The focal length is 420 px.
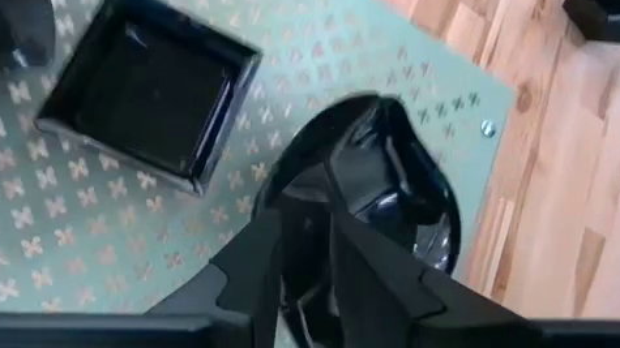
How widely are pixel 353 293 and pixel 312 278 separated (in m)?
0.069

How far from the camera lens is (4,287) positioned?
13.8 cm

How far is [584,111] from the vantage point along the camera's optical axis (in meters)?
0.492

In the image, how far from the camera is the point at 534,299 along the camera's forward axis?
0.431 m

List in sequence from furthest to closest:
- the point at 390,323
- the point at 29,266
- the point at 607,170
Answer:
the point at 607,170
the point at 29,266
the point at 390,323

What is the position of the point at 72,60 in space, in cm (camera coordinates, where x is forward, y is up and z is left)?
(14.0, 4.0, 8.3)

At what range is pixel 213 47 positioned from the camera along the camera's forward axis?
0.163 m

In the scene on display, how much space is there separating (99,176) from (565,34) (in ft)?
1.732

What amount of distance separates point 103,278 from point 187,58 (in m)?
0.090

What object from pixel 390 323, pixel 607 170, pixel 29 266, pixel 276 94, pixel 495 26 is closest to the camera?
pixel 390 323

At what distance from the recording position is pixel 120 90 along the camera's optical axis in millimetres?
150

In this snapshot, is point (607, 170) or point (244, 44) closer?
point (244, 44)

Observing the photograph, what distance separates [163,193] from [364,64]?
11.2cm

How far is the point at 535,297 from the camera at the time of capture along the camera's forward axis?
43.2cm

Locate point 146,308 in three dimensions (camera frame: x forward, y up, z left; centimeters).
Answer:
(15.5, -5.0, 6.1)

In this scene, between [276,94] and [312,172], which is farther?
[276,94]

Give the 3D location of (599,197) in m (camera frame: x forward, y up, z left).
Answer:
(0.484, -0.025, -0.312)

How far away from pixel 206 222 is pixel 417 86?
0.404 feet

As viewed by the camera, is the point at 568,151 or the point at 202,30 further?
the point at 568,151

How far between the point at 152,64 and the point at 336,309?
4.52 inches

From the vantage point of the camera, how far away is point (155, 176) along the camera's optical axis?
0.530 feet

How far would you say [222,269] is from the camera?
0.233ft

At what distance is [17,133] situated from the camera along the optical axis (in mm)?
145
